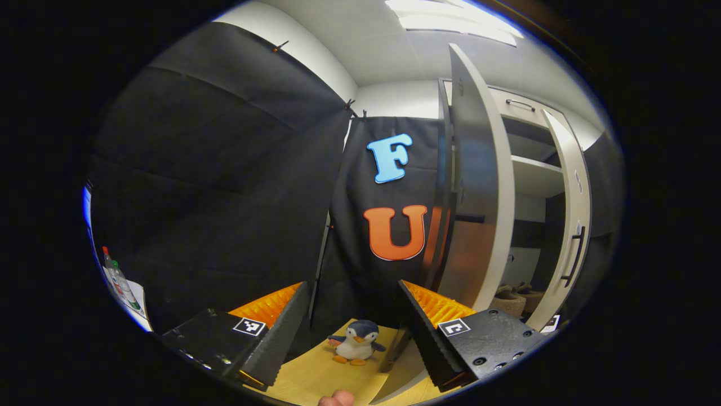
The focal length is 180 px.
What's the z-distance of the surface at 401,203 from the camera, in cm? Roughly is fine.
97 cm.

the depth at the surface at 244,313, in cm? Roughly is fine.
8 cm.

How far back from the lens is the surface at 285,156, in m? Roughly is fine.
0.70 m.

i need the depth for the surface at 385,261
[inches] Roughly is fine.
36 in.

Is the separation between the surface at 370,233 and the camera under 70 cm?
Nope.

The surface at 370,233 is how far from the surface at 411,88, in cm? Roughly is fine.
171 cm.

